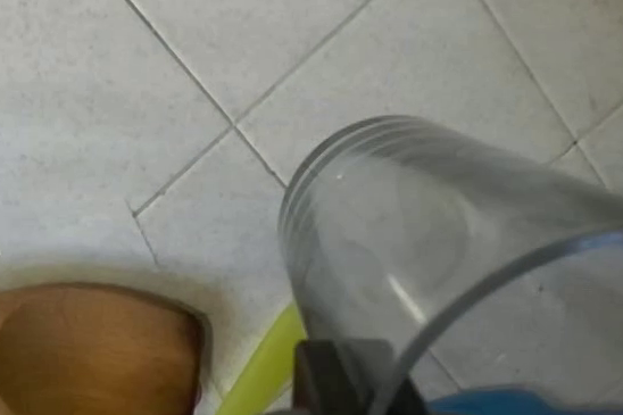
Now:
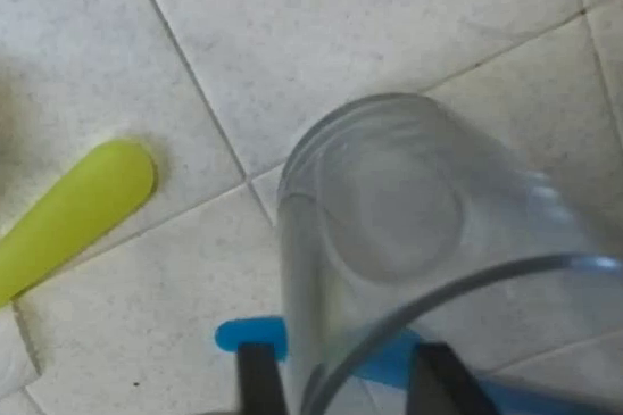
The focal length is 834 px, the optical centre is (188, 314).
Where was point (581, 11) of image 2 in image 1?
[574, 142]
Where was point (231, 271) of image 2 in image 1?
hidden
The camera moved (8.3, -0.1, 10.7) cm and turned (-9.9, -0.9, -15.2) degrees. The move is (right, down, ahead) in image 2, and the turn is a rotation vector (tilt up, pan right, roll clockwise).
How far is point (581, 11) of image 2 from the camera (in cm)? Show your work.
Match in image 1: (574, 142)
Lens distortion: small
Without the rotation = (574, 142) rotated by (9.9, 0.9, 15.2) degrees = (659, 102)
Disparity in y = 102 - 11 = 91 px
Pixels from centre = 102 - 314 = -212 px
Depth = (focal length * move down - pixels from centre * move ahead) / disparity = (834 * (-0.1) - (-212) * 10.7) / 91 = (-83.4 - (-2268.4)) / 91 = 2185 / 91 = 24.0 cm
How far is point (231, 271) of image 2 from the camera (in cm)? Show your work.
Match in image 1: hidden, so can't triangulate
Estimated depth ≈ 28.4 cm
